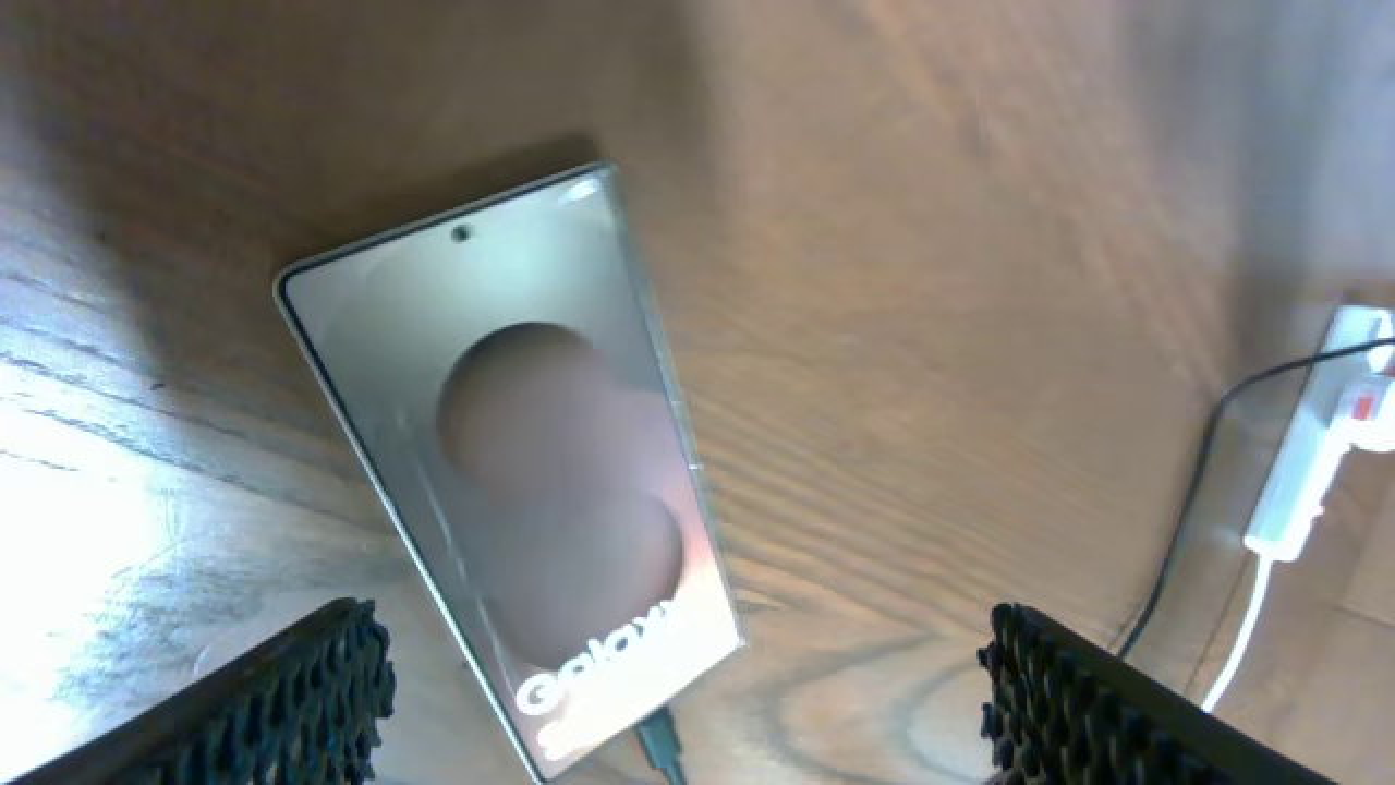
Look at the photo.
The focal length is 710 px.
Before I do anything, I need to know how wide the phone is. (in cm) Leave out the unit. -> 7.8
Camera distance of the phone (cm)? Leave out the unit. -> 16.0
